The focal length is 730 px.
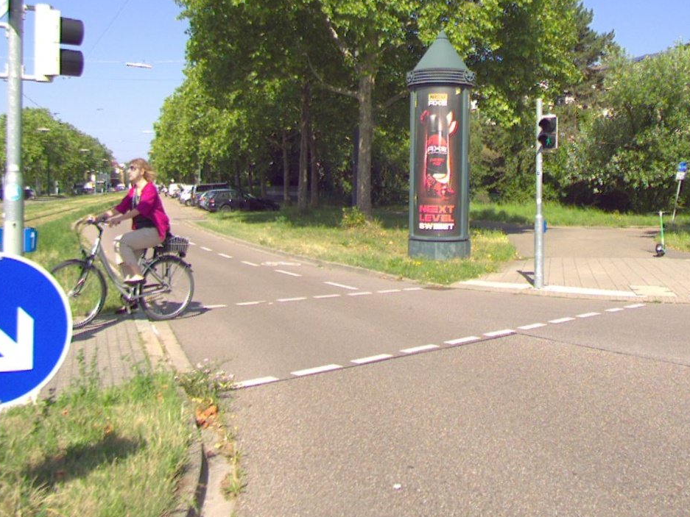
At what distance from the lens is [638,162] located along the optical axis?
1421 inches

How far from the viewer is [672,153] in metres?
36.2

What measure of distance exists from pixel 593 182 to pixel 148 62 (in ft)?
86.9

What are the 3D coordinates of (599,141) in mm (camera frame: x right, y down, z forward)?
(14089, -6182, 39312)

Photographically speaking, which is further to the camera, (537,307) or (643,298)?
(643,298)

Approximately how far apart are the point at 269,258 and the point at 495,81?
1023cm

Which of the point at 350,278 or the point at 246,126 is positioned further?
the point at 246,126

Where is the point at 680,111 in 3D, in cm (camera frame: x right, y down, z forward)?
(1706, -716, 3584)

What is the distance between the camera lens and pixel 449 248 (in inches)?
670

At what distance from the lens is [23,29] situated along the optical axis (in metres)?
6.20

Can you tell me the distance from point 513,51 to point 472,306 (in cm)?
1459

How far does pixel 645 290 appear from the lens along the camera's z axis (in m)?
12.2

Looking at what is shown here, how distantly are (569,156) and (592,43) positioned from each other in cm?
1295

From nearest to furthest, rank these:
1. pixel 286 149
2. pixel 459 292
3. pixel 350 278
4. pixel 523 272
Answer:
pixel 459 292 < pixel 350 278 < pixel 523 272 < pixel 286 149

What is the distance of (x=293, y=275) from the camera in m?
14.0

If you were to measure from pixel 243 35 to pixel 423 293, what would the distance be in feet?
59.7

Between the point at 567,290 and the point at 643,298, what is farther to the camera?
the point at 567,290

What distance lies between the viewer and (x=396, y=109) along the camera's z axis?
2958 centimetres

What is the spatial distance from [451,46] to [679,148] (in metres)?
21.6

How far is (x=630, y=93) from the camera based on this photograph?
112 feet

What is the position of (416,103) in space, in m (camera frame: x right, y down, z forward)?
(1.71, -3.56, 17.13)

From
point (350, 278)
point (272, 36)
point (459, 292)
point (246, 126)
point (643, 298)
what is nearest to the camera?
point (643, 298)

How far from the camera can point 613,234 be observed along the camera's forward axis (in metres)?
26.8
